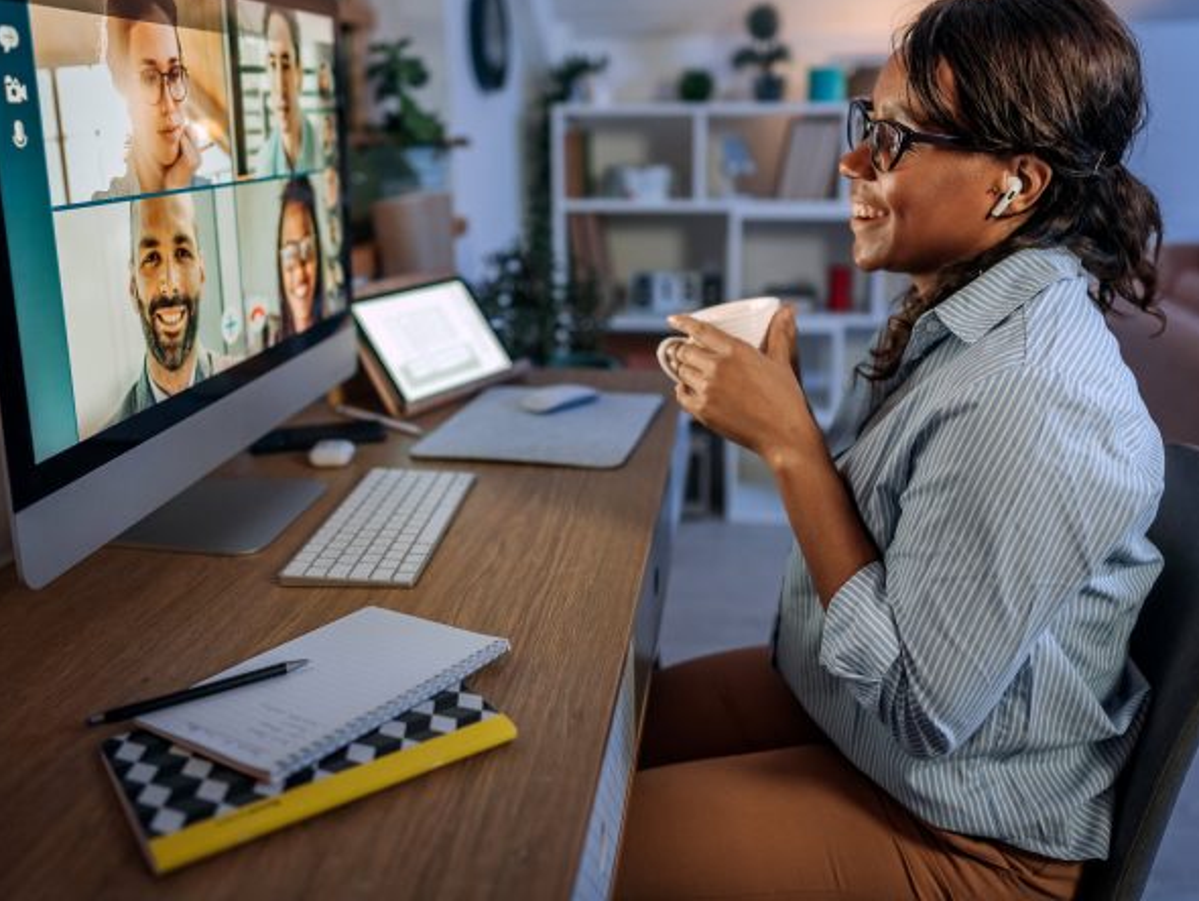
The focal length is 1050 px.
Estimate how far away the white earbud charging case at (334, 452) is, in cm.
128.5
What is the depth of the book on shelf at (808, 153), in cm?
322.1
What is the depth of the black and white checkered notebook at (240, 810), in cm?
65.9
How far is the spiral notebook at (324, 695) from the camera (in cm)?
74.3
